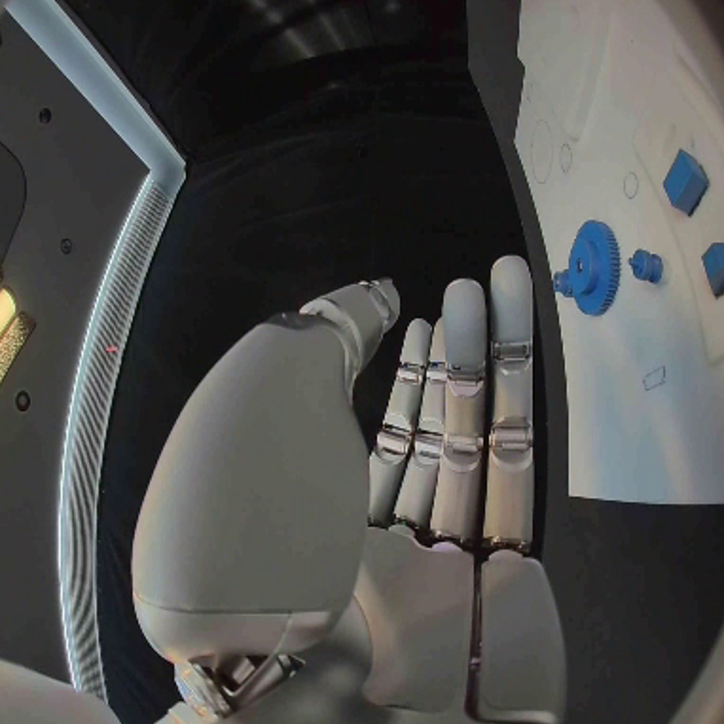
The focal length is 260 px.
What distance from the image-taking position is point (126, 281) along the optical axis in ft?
3.460

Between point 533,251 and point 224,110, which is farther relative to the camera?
point 224,110

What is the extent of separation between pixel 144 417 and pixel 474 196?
1476mm

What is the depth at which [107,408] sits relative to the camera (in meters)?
0.934

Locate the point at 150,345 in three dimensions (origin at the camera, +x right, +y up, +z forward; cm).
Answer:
(-100.3, 7.3, 96.5)

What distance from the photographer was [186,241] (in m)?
1.074

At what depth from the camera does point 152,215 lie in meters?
1.180

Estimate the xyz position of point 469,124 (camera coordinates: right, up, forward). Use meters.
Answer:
(0.440, 0.756, 0.822)

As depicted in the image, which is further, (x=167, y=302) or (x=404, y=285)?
(x=167, y=302)

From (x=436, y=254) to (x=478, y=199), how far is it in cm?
23.2

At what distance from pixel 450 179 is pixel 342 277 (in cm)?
46.6

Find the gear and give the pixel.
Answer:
[592,266]

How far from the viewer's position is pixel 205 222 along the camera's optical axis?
3.481 feet

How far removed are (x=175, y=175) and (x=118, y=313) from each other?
2.755 feet

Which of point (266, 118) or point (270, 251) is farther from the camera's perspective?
point (266, 118)

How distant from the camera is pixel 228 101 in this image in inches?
42.62

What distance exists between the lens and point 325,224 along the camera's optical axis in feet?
2.765

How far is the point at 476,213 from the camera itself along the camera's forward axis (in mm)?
720
